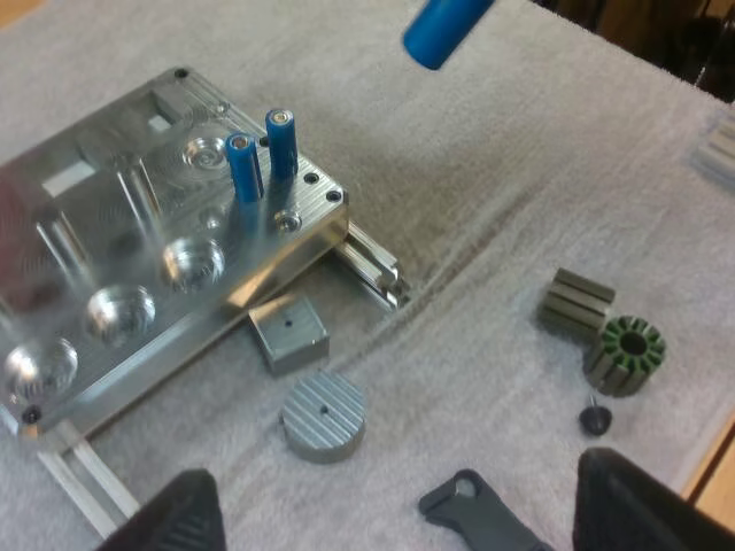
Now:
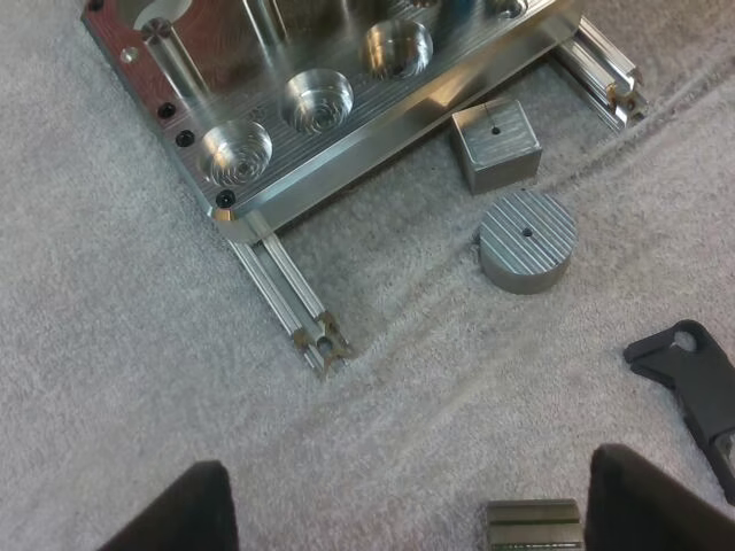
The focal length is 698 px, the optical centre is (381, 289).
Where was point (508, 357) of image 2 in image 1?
[319, 527]
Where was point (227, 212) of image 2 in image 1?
[35, 427]
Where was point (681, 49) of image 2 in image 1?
[433, 242]
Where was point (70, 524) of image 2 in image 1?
out of view
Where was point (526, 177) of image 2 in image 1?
[321, 357]
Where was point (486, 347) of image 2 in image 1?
[299, 519]
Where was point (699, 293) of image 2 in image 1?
[472, 443]
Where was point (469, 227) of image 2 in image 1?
[274, 409]
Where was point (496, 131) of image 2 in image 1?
[289, 323]
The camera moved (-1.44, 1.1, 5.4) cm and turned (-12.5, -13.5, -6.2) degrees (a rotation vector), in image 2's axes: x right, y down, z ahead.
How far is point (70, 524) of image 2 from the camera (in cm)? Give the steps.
Same point in image 1: out of view, so can't triangulate
Depth ~ 37.1 cm
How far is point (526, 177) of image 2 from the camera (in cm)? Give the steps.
Same point in image 1: (321, 357)
Lens distortion: small
Without the rotation = (321, 357) rotated by (12.5, 13.5, 6.2) degrees = (488, 206)
Parallax in x = 488 - 526 = -38 px
Pixels from centre = 488 - 381 = 107 px
Depth = (focal length * move right - pixels from centre * move ahead) / parallax = (698 * (-1.44) - 107 * 5.4) / (-38) = (-1005.12 - 577.8) / (-38) = -1582.92 / (-38) = 41.7 cm
